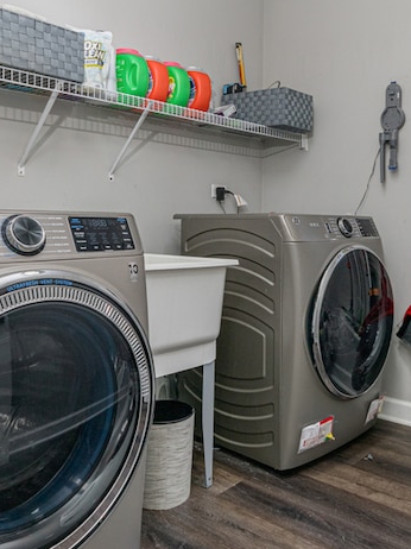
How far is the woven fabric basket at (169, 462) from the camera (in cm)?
181.4
